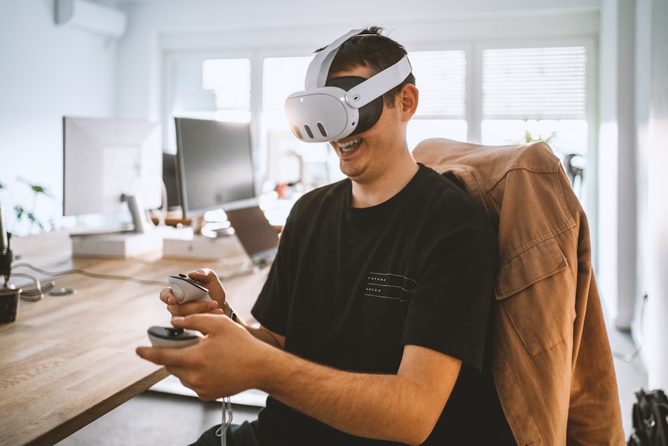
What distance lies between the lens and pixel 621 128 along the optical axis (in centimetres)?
401

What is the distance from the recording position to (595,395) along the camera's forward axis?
1039mm

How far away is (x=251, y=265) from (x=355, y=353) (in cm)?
133

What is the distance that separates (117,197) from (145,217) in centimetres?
21

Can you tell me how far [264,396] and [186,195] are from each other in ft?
3.68

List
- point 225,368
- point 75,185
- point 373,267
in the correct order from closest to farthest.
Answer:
point 225,368, point 373,267, point 75,185

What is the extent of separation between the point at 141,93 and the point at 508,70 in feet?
14.6

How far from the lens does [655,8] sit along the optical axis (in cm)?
287

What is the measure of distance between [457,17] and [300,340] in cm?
571

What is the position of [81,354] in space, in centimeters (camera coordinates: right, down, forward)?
(-58, 30, 128)

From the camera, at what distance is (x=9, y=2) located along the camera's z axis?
5516 millimetres

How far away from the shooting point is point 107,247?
2514 millimetres

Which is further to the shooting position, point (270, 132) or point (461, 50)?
point (461, 50)

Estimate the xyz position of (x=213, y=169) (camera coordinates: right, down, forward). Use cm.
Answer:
(-52, -23, 238)

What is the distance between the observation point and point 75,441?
8.23ft

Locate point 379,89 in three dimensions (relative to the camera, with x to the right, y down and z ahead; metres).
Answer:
(0.09, -0.27, 1.14)

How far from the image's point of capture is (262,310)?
1283 mm

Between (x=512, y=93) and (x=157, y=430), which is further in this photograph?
(x=512, y=93)

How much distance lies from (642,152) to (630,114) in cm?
54

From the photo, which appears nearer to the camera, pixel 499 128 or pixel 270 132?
pixel 270 132

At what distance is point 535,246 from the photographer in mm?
982

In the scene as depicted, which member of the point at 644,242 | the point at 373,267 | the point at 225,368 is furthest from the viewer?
the point at 644,242

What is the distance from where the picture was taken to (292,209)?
136 cm
